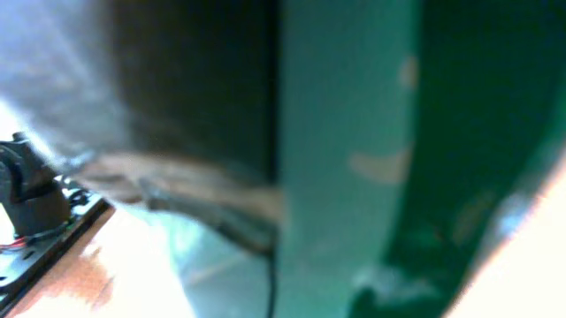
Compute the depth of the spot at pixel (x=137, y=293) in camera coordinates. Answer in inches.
12.5
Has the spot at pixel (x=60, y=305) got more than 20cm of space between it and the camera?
Yes
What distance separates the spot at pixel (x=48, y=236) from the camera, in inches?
14.2
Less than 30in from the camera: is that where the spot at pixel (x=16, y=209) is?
Yes
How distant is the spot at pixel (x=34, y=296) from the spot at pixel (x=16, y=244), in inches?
3.0
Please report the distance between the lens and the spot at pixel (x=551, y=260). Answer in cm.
35.8
